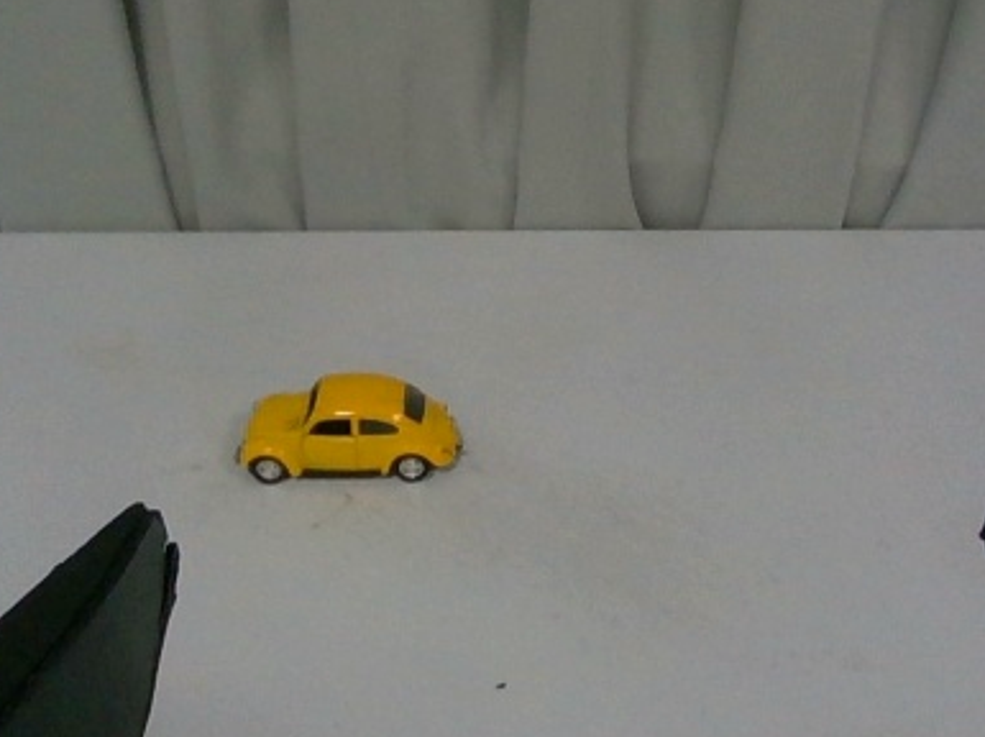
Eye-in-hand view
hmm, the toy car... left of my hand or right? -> Left.
